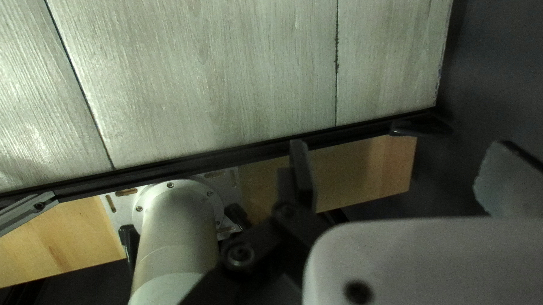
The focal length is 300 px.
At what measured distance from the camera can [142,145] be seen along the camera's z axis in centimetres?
38.2

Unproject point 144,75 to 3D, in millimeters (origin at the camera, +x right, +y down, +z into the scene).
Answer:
(-140, -86, 343)

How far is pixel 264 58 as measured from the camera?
36.4 cm

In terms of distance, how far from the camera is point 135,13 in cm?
31.3

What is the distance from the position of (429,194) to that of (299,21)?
1.320 ft

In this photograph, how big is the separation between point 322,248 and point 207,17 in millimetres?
313

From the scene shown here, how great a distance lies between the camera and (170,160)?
1.312ft

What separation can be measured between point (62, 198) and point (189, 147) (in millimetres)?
162

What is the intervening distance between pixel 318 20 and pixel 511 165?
0.923 feet

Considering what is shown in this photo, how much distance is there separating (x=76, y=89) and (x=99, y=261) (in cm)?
26.2

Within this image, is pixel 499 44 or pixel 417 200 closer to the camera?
pixel 499 44

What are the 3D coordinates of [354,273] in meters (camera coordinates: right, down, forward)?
(0.020, 0.029, 0.072)

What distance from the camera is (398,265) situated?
0.072 m

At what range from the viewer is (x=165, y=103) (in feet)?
1.192

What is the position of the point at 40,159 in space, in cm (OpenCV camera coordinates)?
(-27.1, 0.9, 36.1)

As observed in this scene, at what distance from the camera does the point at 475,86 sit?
16.99 inches

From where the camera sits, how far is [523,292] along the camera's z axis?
0.215ft

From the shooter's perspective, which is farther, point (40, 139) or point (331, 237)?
point (40, 139)

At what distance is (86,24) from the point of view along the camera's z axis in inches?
12.12

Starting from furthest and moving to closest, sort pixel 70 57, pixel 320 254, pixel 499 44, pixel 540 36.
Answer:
pixel 499 44, pixel 540 36, pixel 70 57, pixel 320 254

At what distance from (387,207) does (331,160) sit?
0.270 meters

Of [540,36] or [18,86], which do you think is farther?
[540,36]

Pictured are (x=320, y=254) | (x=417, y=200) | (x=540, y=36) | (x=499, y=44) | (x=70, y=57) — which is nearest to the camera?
(x=320, y=254)
